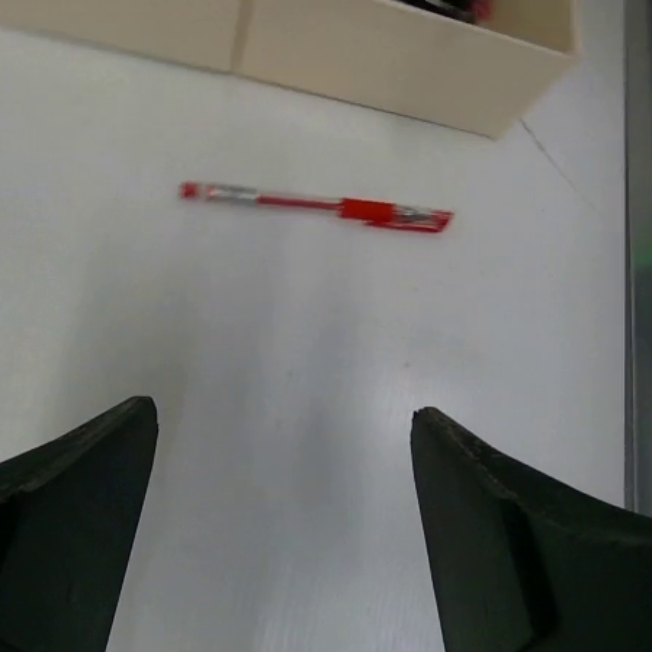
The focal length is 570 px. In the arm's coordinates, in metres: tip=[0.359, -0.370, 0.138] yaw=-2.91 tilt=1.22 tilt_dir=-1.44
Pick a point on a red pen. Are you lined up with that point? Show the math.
Red pen: at (379, 214)
Going straight down, the gripper lands at: (225, 470)
Offset right in the image ~ 0.075 m
Offset up in the image ~ 0.138 m
Image right, in the arm's axes = (cos(yaw), sin(yaw)) = (cos(-2.91), sin(-2.91)) = (-0.973, -0.230)
Image up, in the arm's axes = (-sin(yaw), cos(yaw)) = (0.230, -0.973)
Move = offset right * image right + offset up * image up = 0.075 * (-0.973, -0.230) + 0.138 * (0.230, -0.973) = (-0.041, -0.152) m
Goal = tip + move = (0.359, -0.370) + (-0.041, -0.152) = (0.318, -0.522) m
Length of the move = sqrt((-0.041)**2 + (-0.152)**2) = 0.157 m
Lined up (within 0.02 m)? 0.157 >= 0.02, so no
